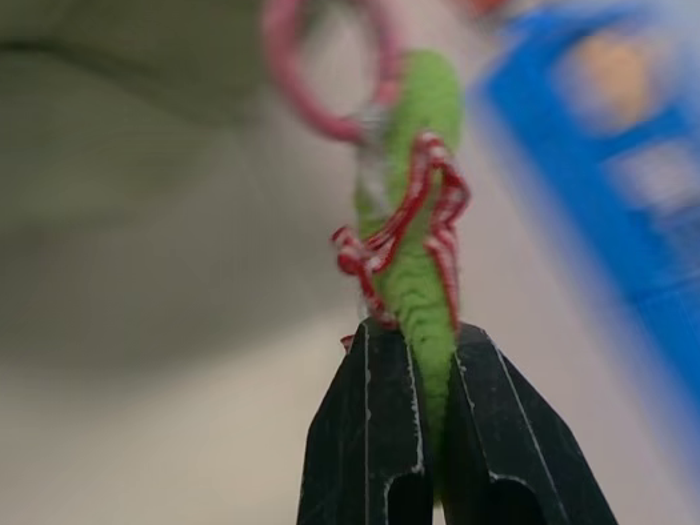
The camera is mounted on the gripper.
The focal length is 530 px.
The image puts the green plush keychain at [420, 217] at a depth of 82 mm.
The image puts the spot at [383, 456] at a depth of 60 mm.
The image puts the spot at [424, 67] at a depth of 95 mm.
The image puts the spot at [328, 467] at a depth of 61 mm.
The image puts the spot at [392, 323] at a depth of 80 mm.
